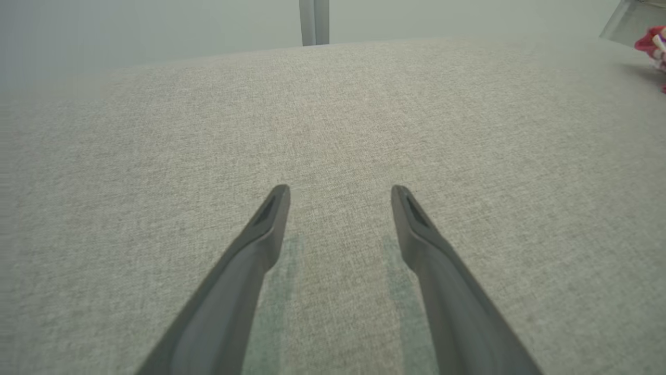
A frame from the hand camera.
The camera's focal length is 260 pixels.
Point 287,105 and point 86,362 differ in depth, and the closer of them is point 86,362.
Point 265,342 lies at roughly 9.5 centimeters from the camera.
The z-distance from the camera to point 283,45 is 58.9 centimeters.
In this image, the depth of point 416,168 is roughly 15.3 centimeters.
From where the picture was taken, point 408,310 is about 10.3 centimeters away.
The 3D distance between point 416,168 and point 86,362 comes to 17.5 centimeters.
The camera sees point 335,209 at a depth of 13.3 centimeters.
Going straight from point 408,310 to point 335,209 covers 5.7 centimeters.
